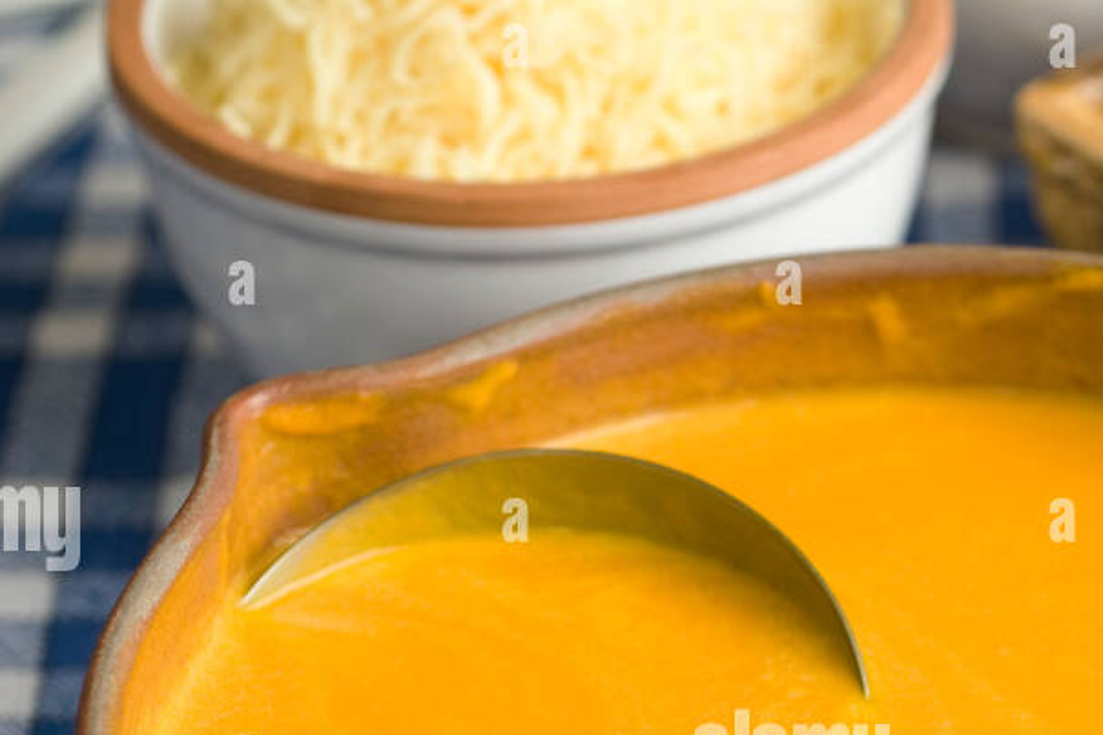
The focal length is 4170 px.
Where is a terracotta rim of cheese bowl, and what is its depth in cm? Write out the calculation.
Pixel: (546, 196)
Endpoints: (128, 112), (948, 51)
Apparent span = sqrt((948 - 128)**2 + (112 - 51)**2) = 822 px
Real span ~ 13.0 cm
Depth = focal length * real span / apparent span = 4170 * 13.0 / 822 = 65.9 cm
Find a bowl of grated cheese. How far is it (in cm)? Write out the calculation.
Pixel: (518, 75)
Endpoints: (137, 128), (950, 20)
Apparent span = sqrt((950 - 137)**2 + (128 - 20)**2) = 820 px
Real span ~ 13.3 cm
Depth = focal length * real span / apparent span = 4170 * 13.3 / 820 = 67.6 cm
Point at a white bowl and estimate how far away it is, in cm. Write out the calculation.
Pixel: (502, 238)
Endpoints: (154, 199), (928, 115)
Apparent span = sqrt((928 - 154)**2 + (199 - 115)**2) = 779 px
Real span ~ 12.3 cm
Depth = focal length * real span / apparent span = 4170 * 12.3 / 779 = 65.8 cm
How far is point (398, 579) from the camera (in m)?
0.601
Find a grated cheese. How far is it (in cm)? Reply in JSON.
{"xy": [531, 8], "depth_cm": 67.2}
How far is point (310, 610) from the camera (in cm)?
59.6
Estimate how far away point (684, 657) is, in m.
0.588
